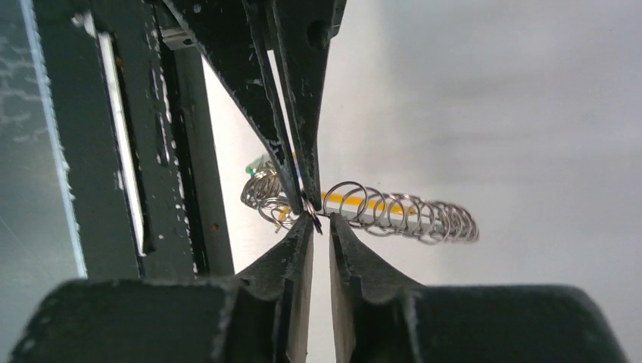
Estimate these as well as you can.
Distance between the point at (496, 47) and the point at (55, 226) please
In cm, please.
Roughly 49.4 cm.
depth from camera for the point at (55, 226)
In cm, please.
Roughly 34.4 cm.
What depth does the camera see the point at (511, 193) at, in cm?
Roughly 33.8 cm.
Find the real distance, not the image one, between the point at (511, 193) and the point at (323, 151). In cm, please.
Roughly 20.1 cm.
